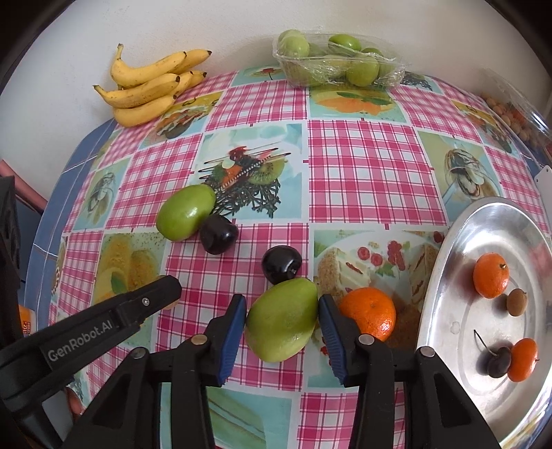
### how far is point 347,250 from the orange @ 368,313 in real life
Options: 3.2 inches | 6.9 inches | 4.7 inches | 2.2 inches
2.2 inches

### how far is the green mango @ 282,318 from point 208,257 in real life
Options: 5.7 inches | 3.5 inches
3.5 inches

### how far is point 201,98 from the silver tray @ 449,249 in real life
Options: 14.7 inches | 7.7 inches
14.7 inches

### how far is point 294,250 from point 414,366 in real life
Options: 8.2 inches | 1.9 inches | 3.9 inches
3.9 inches

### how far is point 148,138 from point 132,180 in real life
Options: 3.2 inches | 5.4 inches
3.2 inches

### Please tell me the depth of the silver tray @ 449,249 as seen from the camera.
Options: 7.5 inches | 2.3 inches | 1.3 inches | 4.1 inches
4.1 inches

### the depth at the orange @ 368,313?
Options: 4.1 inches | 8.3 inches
4.1 inches

